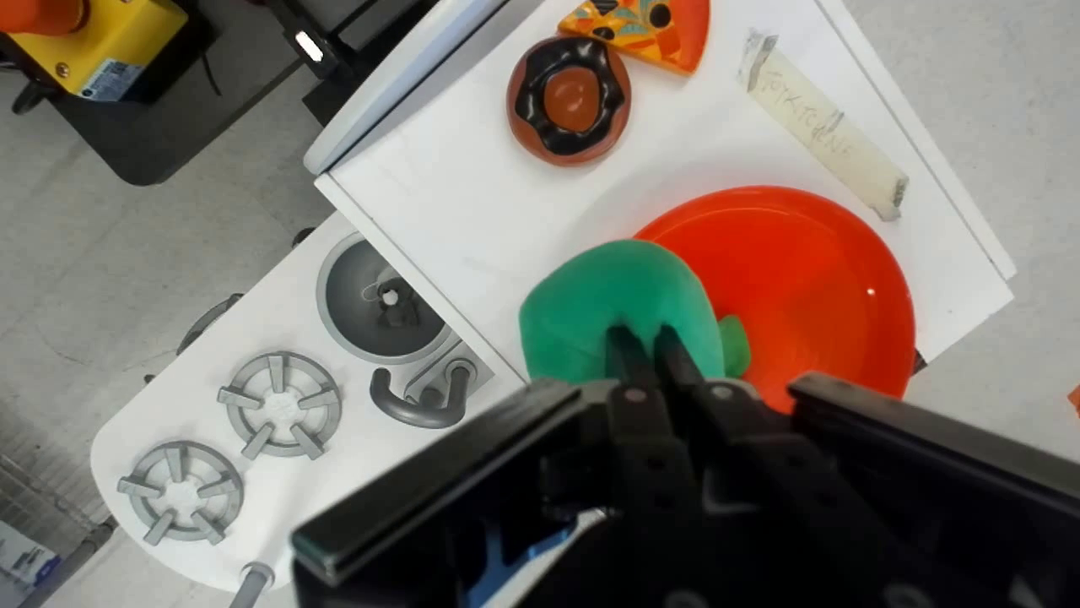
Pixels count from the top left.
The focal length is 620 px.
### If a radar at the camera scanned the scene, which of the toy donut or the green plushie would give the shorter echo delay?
The green plushie.

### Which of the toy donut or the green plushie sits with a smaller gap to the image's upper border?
The toy donut.

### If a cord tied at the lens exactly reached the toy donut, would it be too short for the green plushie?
No.

